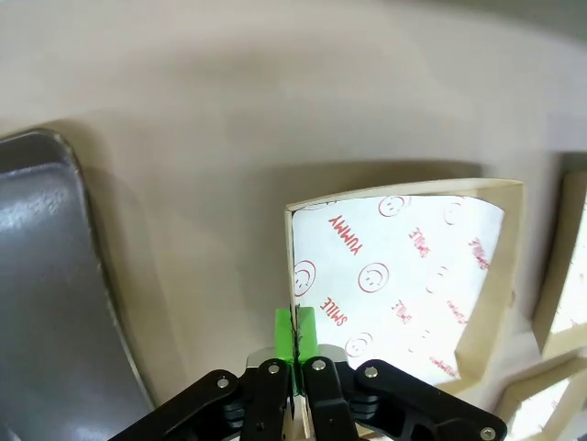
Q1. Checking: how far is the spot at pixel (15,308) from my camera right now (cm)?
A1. 18 centimetres.

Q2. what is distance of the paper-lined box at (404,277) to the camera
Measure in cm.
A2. That's 17 centimetres.

